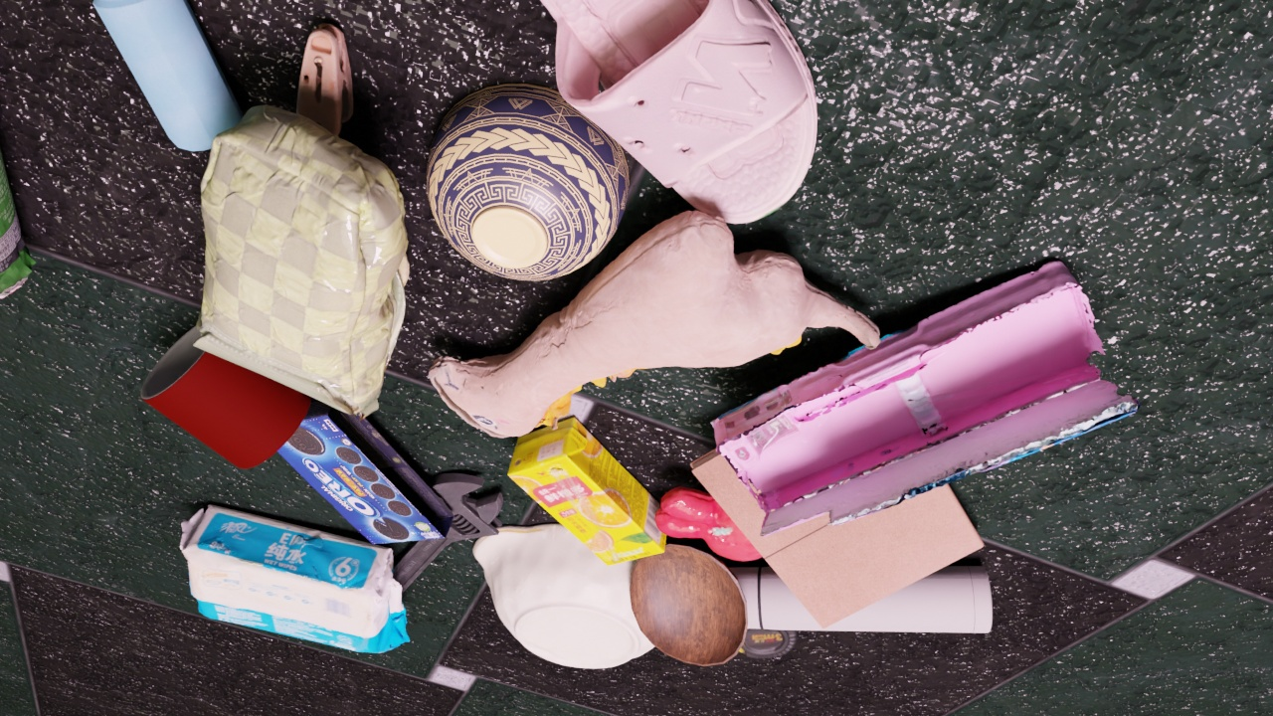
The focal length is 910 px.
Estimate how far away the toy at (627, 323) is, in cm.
58.1
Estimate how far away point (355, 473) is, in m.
0.702
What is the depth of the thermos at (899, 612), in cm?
75.7
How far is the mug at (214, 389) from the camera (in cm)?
63.6
